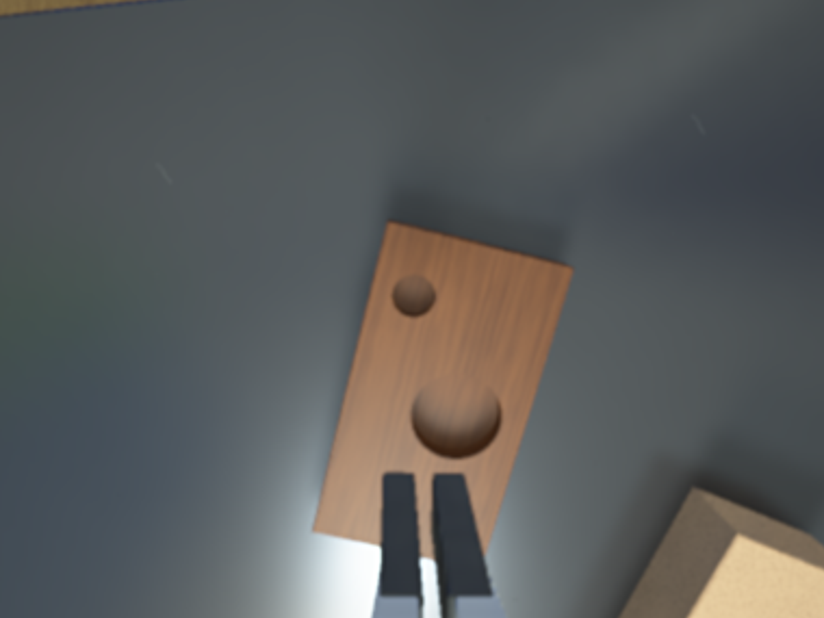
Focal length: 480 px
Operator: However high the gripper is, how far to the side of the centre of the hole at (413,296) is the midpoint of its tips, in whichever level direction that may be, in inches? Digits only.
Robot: 1.8
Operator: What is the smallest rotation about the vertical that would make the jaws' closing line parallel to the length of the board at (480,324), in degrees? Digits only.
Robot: 77
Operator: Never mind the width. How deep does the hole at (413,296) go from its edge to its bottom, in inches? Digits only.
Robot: 0.3
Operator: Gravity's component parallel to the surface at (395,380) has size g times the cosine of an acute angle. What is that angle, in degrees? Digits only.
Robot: 90
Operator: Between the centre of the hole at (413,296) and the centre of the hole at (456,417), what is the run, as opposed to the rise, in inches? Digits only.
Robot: 2.2
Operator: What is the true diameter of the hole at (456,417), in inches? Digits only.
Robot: 1.6
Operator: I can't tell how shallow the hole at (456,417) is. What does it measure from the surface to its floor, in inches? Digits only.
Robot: 0.4
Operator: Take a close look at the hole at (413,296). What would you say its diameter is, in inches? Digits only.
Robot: 0.7
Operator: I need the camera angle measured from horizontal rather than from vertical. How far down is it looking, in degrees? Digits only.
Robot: 77
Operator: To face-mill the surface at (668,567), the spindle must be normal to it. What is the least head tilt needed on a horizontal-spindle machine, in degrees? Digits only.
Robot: 0
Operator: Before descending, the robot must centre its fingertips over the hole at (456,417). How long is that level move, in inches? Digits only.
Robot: 0.7
